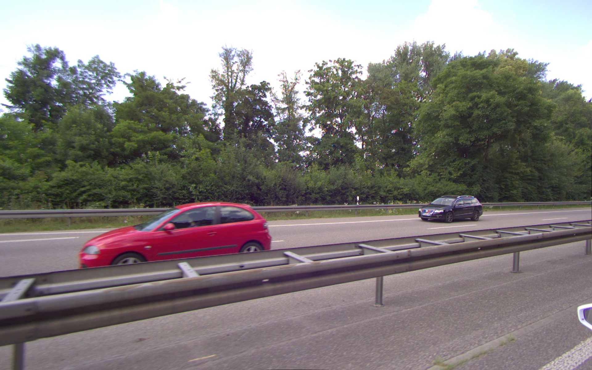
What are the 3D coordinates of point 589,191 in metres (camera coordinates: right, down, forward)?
(44.15, 0.53, 46.03)

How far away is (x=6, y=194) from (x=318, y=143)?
119 ft

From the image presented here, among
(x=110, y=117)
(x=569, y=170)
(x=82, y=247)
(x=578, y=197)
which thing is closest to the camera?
(x=82, y=247)

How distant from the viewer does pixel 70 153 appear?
81.1ft

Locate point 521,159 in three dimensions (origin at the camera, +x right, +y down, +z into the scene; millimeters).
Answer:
(27568, -3295, 37437)

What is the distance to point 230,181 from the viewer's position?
18558 millimetres

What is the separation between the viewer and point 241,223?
6677 mm

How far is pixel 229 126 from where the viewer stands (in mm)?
41571

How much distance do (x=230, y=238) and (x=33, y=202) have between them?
12700mm

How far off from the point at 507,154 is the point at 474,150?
25.5ft

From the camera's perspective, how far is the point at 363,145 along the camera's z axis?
5066 cm

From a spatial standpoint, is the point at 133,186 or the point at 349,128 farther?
the point at 349,128

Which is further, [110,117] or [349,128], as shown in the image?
[349,128]

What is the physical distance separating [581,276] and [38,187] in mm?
19502

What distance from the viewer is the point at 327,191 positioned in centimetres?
2152

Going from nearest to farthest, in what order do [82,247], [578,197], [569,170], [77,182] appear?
[82,247] < [77,182] < [569,170] < [578,197]

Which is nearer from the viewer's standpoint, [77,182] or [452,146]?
[77,182]

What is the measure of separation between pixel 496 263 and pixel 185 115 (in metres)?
30.9

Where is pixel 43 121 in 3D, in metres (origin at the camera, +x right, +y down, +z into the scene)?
(-22.34, -5.54, 26.56)

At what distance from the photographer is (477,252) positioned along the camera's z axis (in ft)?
16.7

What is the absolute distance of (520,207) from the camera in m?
30.1

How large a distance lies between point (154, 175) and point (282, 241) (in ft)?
41.0

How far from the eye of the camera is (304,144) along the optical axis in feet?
142
